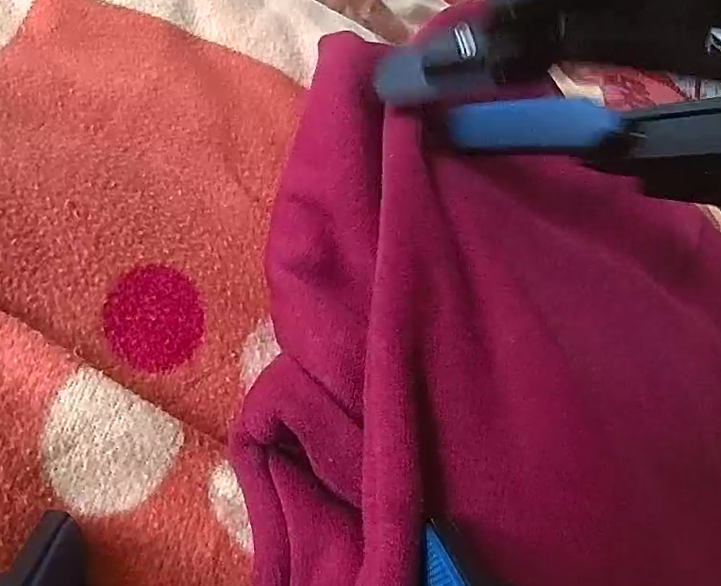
What's the z-distance of the surface at (91, 354) from the camera?
A: 25.0 cm B: 12.8 cm
B
Does the camera see the surface at (18, 327) from a shorter distance than the surface at (264, 337)?
A: No B: Yes
B
Tell me the distance from the viewpoint to the surface at (337, 42).
A: 35.3 cm B: 18.3 cm C: 68.3 cm D: 9.5 cm
B
